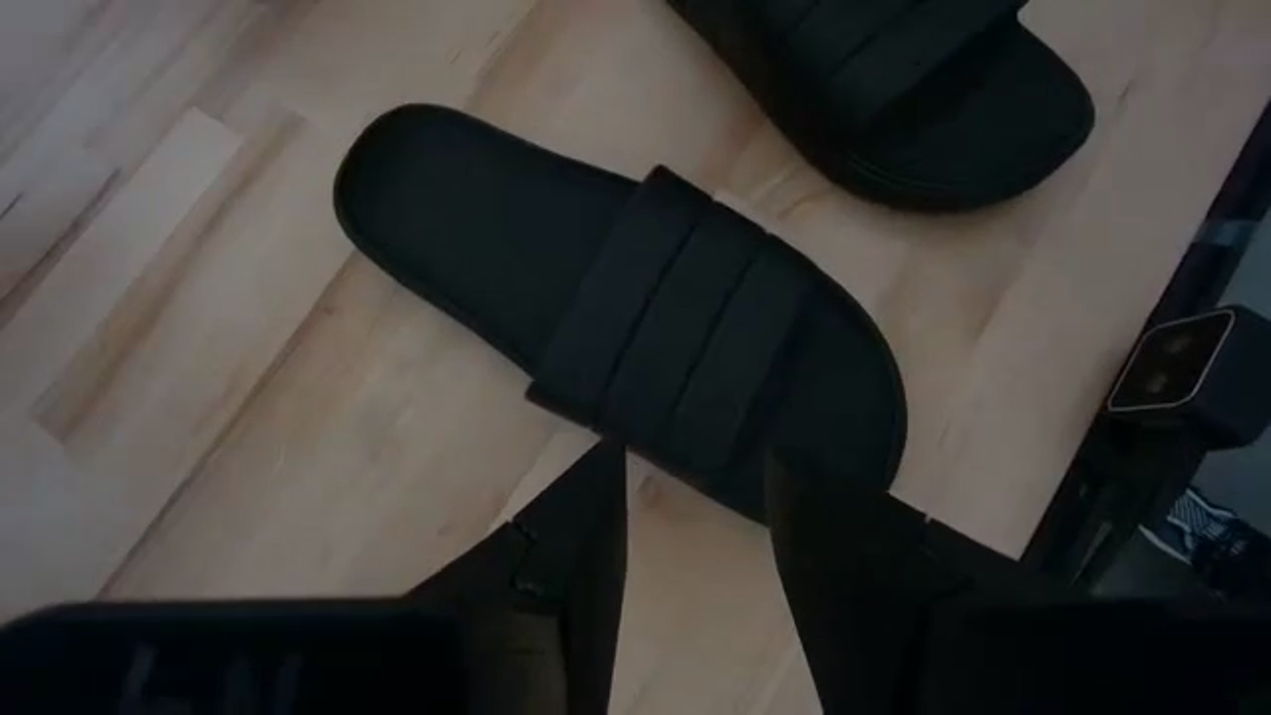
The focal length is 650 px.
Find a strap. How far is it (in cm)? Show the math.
Pixel: (664, 209)
Edge pixels: (555, 410), (680, 179)
Span in the image = √((680 − 555)² + (410 − 179)²) = 263 px
Physical span ≈ 10.3 cm
Depth = focal length × physical span / span in the image = 650 × 10.3 / 263 = 25.5 cm
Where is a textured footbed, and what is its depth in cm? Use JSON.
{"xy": [479, 215], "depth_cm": 28.8}
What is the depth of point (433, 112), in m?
0.30
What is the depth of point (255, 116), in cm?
34.7
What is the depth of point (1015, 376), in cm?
28.6
